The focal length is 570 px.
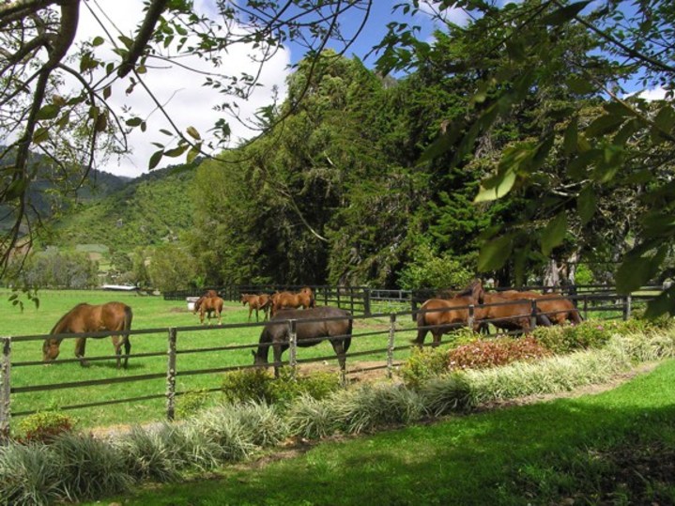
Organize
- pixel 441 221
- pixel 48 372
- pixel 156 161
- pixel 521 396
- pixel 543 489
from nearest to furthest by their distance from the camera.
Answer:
pixel 156 161 → pixel 543 489 → pixel 521 396 → pixel 48 372 → pixel 441 221

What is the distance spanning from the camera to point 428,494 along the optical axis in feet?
15.8

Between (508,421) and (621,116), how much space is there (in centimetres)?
660

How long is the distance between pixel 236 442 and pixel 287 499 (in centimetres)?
181

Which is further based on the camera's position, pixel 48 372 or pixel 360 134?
pixel 360 134

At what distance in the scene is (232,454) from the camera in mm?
6560

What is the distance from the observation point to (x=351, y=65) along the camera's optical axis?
1407 inches

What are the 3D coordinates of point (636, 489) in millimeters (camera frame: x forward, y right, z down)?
(4373, 2303, 1825)

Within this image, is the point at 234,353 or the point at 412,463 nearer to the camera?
the point at 412,463

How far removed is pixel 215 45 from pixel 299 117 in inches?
1196

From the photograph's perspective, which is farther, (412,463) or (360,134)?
(360,134)

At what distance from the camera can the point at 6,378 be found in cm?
635

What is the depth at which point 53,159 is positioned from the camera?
13.7 ft

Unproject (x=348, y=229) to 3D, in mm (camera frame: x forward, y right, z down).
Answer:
(32562, 646, -1350)

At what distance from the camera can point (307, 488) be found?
17.1 ft

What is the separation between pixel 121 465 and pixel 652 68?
588cm

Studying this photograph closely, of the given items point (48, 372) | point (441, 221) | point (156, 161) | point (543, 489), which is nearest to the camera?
point (156, 161)

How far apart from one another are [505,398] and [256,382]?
377cm

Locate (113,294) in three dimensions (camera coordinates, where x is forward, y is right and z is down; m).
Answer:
(73.40, -29.04, 5.34)

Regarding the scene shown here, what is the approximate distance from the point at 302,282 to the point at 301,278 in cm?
28

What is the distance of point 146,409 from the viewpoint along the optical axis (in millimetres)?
8893

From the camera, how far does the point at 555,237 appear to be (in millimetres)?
1106

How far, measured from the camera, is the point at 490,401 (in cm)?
848
